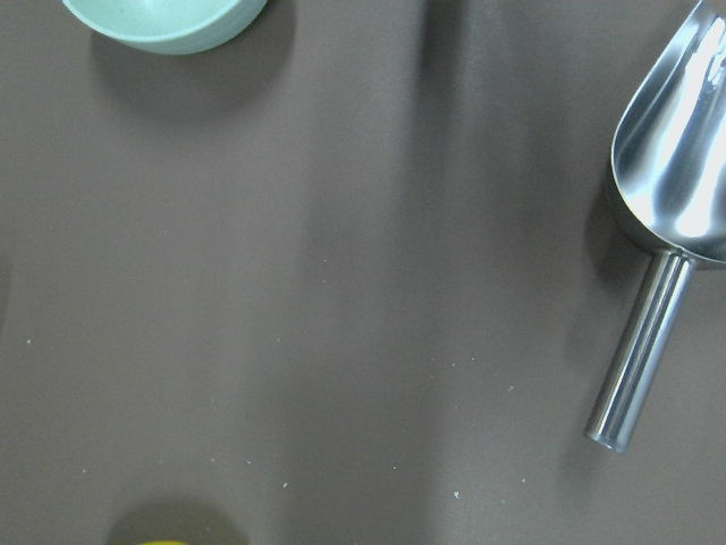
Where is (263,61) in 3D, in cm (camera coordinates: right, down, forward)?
(-6.2, -12.8, 32.1)

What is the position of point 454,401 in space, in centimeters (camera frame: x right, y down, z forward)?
(5.0, 7.2, 29.2)

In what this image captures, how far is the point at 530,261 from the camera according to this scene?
291 millimetres

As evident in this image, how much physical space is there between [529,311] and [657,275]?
0.226ft

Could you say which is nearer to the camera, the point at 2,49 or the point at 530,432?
the point at 530,432

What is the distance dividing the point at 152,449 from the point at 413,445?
0.511 feet

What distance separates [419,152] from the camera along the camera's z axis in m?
0.30

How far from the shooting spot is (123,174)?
0.33 metres

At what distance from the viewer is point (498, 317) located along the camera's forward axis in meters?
0.29

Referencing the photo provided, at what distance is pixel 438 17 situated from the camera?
1.009 feet

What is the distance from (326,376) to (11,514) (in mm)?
218

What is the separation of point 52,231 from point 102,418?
122mm

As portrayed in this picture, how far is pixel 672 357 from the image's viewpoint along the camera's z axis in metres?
0.28

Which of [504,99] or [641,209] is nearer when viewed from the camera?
[641,209]

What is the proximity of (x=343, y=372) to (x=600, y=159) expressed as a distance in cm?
18.7

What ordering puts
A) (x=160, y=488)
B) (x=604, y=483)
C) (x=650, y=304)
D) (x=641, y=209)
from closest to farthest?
(x=650, y=304) < (x=641, y=209) < (x=604, y=483) < (x=160, y=488)

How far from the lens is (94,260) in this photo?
0.33m

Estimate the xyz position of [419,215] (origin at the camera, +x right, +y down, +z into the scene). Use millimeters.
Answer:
(31, -32, 301)

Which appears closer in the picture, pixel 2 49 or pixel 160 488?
pixel 160 488

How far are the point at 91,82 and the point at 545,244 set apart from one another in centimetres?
29.9

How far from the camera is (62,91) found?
1.111ft

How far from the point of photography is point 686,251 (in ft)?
0.75

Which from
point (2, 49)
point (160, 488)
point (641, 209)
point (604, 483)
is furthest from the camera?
point (2, 49)
